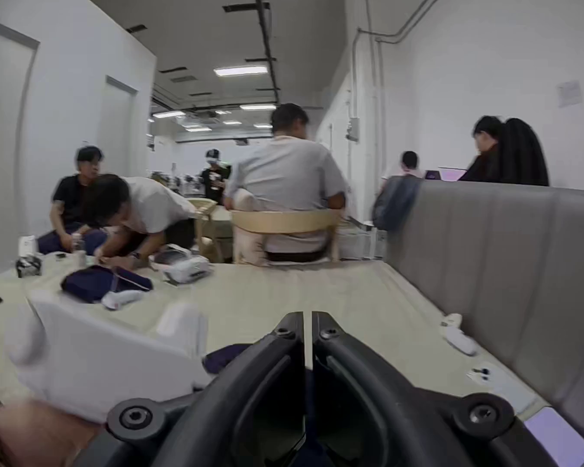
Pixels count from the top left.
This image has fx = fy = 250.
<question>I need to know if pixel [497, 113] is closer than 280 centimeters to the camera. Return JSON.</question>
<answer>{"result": true}</answer>
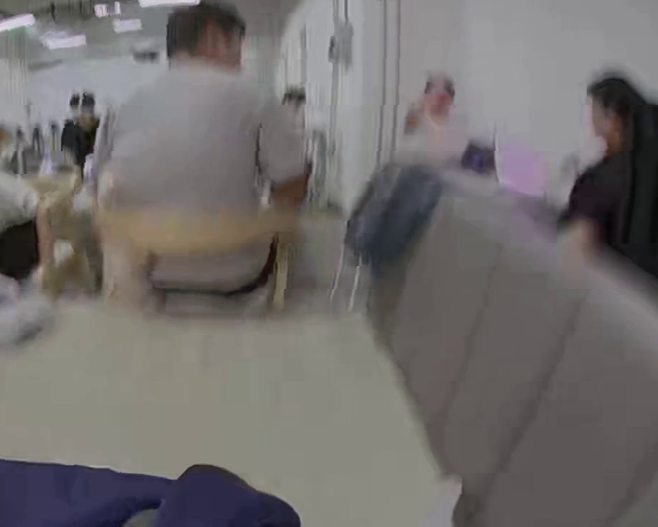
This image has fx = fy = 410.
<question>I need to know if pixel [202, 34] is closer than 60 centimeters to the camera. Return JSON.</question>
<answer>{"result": false}</answer>
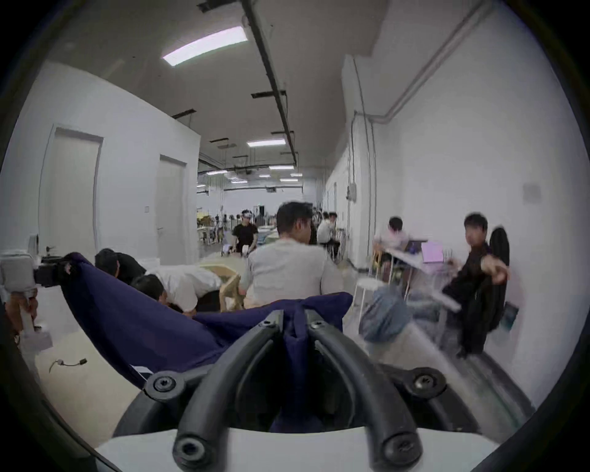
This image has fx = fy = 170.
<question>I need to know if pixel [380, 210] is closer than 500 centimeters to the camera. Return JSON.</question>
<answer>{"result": true}</answer>
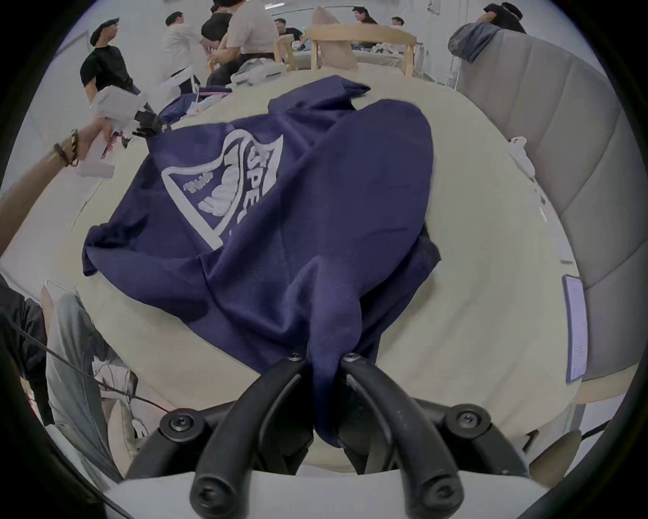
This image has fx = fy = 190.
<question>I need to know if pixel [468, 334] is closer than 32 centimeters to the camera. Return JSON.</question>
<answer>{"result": true}</answer>
